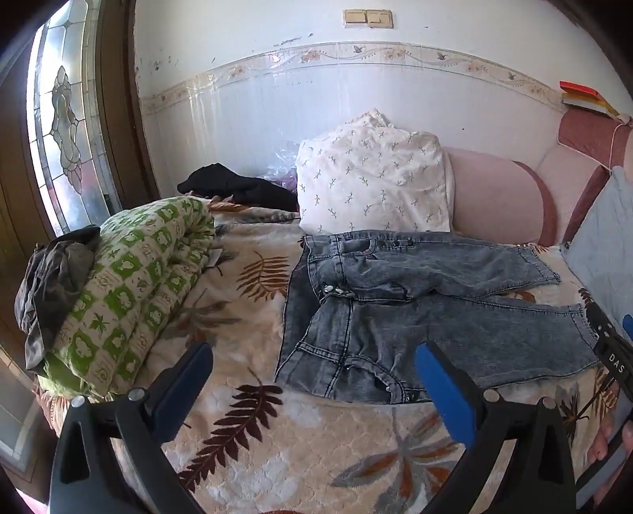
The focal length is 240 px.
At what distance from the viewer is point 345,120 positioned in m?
0.78

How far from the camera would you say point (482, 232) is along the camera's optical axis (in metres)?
0.59

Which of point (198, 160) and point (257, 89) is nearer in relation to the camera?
point (257, 89)

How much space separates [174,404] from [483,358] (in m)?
0.35

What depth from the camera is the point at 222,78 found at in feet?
2.47

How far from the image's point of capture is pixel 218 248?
55.4cm

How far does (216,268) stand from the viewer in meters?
0.48

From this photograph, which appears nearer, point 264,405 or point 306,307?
point 264,405

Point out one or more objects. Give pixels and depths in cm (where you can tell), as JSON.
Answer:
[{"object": "white floral pillow", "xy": [372, 186], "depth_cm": 56.0}, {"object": "rolled green-patterned quilt", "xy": [131, 285]}, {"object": "leaf-print bedspread", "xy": [317, 455], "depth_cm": 19.3}, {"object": "black garment", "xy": [237, 190], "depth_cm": 71.3}]

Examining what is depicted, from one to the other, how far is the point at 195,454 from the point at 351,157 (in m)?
0.70

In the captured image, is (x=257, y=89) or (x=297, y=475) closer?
(x=297, y=475)

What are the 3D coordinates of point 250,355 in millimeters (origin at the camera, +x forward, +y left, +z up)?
(301, 82, -112)

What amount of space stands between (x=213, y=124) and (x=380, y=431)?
1.18 metres

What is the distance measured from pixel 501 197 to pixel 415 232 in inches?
15.12

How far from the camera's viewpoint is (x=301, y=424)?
0.730ft

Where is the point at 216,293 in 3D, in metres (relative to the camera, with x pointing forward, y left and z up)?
(0.413, 0.173, -0.041)

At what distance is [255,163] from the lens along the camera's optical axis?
946mm

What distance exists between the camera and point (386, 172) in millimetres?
575
